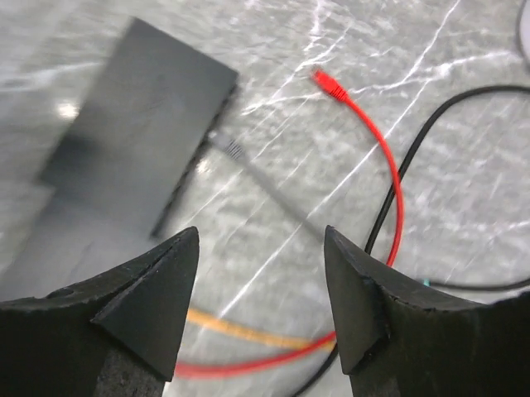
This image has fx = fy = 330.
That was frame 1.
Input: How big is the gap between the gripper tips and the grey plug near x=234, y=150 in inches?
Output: 6.4 inches.
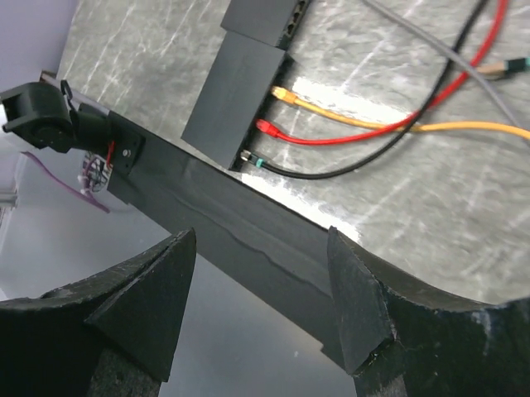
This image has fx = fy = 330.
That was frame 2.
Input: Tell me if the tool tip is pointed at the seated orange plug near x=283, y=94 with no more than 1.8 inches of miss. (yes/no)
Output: No.
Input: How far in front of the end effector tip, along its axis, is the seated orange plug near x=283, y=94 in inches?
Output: 10.1 inches.
